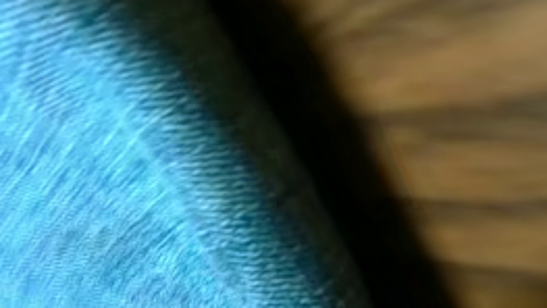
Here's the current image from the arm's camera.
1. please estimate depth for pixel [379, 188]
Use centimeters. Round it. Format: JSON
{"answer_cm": 7}
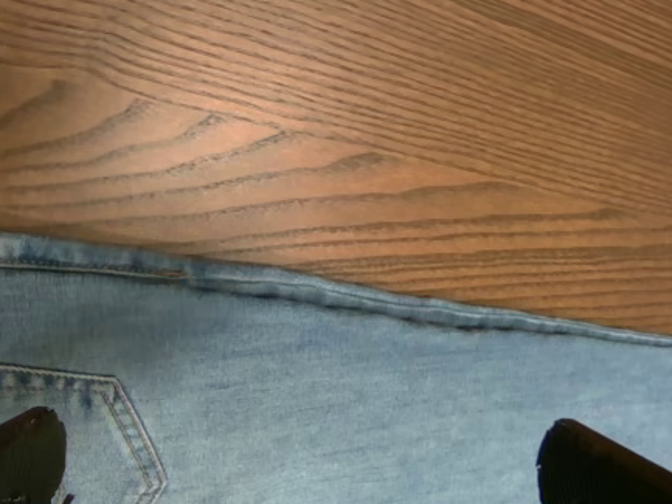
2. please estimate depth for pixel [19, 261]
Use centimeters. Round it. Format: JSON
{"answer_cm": 20}
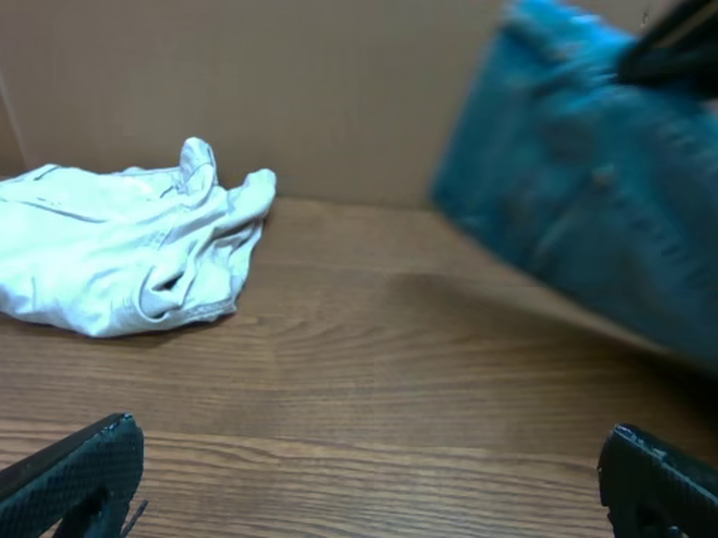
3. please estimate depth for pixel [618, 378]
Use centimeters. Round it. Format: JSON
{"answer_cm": 36}
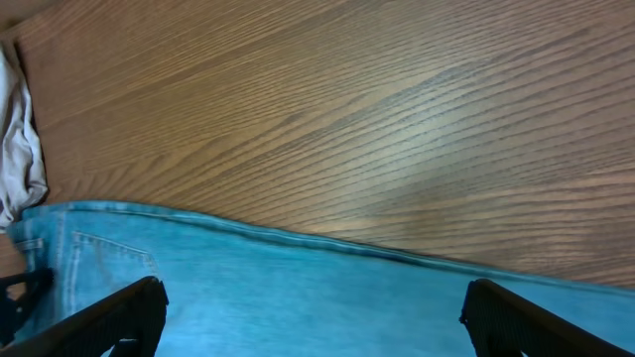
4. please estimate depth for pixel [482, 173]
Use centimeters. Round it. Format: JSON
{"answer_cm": 29}
